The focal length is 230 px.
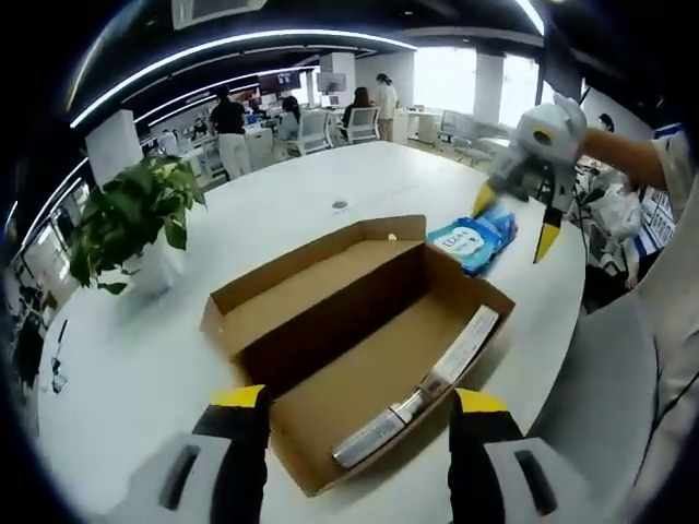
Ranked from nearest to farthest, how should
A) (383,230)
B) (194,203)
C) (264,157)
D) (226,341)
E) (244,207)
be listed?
(226,341)
(383,230)
(244,207)
(194,203)
(264,157)

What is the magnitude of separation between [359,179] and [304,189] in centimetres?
18.3

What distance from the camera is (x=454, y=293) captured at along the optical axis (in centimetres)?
30.9

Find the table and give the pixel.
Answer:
[153, 360]

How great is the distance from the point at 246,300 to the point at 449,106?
503.7cm

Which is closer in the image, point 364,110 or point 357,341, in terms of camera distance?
point 357,341

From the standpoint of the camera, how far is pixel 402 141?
357.6cm

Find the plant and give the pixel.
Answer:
[137,213]

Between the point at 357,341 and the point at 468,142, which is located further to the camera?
the point at 468,142

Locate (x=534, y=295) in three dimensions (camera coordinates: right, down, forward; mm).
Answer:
(334, 19, 350)

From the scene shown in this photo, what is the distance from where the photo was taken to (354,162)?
2.754 feet

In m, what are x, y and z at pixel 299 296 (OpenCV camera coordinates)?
(-0.074, 0.014, 0.275)

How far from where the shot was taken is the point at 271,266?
349 mm

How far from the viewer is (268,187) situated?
703 mm

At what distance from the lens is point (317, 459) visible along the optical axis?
196 millimetres

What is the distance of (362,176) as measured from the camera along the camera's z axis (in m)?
0.715

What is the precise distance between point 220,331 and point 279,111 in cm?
318.0

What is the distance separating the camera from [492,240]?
1.272ft

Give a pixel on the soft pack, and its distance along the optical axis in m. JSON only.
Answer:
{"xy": [472, 236], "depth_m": 0.399}

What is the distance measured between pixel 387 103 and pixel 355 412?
355.9 centimetres
